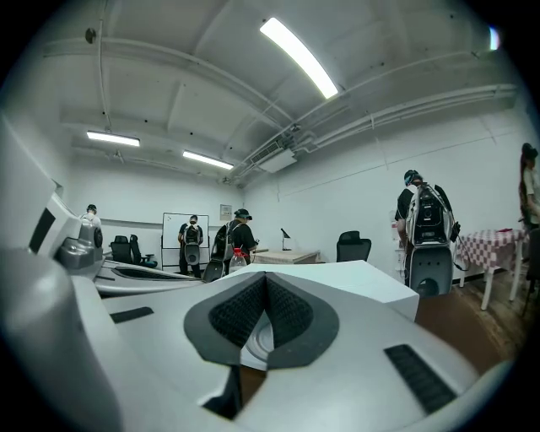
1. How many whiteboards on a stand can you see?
One whiteboard
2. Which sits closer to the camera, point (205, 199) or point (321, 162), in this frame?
Point (321, 162).
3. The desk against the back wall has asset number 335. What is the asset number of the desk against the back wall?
335
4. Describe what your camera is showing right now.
A wide fisheye view of a white-walled room with long ceiling lights, where several people wearing headgear and backpacks stand around, with grey and black robot parts close to the camera.
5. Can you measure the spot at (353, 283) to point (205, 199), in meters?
4.24 m.
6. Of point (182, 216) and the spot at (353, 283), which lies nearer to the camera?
The spot at (353, 283).
